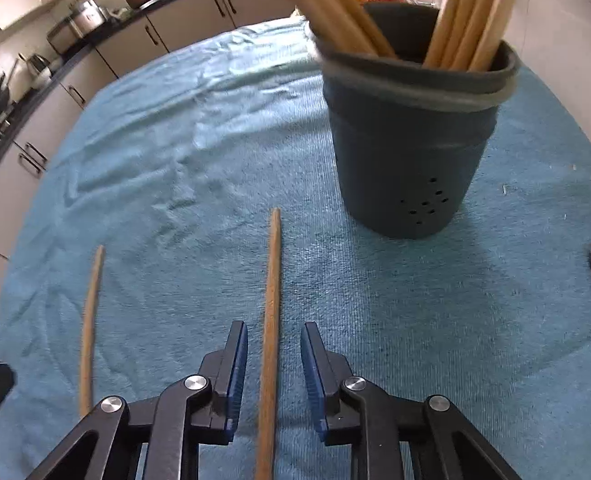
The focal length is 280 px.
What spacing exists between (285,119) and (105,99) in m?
0.386

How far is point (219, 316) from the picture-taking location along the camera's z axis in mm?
142

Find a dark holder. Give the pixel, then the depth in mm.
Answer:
(408,147), 87 mm

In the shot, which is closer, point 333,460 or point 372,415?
point 372,415

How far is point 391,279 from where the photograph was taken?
13.5cm

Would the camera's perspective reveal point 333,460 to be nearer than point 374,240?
Yes

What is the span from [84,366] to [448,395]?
22.1 centimetres

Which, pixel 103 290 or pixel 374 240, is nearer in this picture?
pixel 374 240

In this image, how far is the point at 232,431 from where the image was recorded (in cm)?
6.4

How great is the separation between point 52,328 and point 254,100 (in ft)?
0.892

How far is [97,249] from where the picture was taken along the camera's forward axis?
0.187 metres

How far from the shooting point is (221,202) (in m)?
0.179

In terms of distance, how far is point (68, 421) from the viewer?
12.0 cm

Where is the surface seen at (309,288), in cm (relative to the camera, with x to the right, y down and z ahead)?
(0.7, 2.4, 14.1)

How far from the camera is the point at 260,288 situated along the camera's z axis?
14.6 centimetres

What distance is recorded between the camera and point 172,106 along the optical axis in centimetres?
26.4

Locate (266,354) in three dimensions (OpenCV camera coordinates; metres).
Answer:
(-0.013, 0.054, 0.124)

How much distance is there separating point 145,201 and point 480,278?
23.5cm
